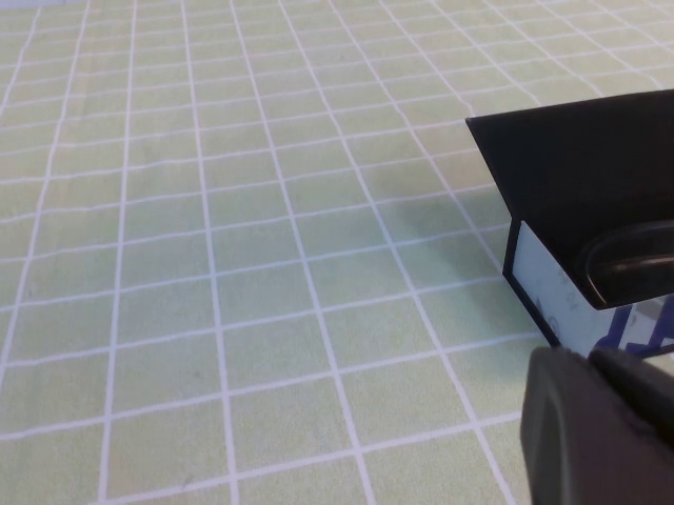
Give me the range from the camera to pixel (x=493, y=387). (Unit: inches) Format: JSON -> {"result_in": 10}
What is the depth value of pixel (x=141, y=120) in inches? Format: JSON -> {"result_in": 18}
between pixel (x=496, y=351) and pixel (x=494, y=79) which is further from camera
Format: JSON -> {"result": "pixel (x=494, y=79)"}
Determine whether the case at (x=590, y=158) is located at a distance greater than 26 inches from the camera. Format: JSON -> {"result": false}
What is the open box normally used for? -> It is used for holding and protecting things.
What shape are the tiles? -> Square or rectangular
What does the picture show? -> A pale greenish tiled surface with white grout lines, an open black box with a patterned front at the right, and a dark gripper part in the lower right corner.
